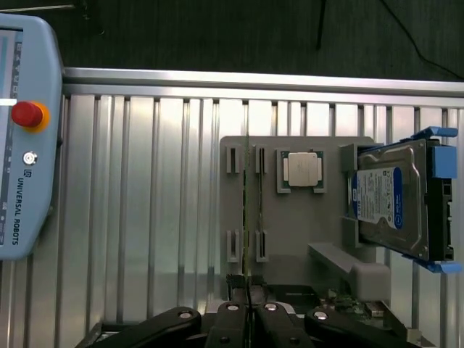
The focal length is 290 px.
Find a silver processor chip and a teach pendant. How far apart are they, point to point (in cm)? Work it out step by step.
Silver processor chip: at (304, 170), depth ~ 36.5 cm
Teach pendant: at (22, 138), depth ~ 33.7 cm
Offset in the image plane ~ 34.6 cm
Depth offset = 36.5 - 33.7 = 2.8 cm
Distance = sqrt(offset in the image plane**2 + depth offset**2) = sqrt(34.6**2 + 2.8**2) = 34.7 cm
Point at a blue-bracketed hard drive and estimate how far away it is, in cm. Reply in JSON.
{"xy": [395, 196], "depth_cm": 27.2}
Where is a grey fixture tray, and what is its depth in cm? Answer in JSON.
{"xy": [296, 239], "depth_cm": 37.5}
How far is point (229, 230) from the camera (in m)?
0.372
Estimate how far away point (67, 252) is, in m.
0.373
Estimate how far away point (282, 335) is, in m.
0.086
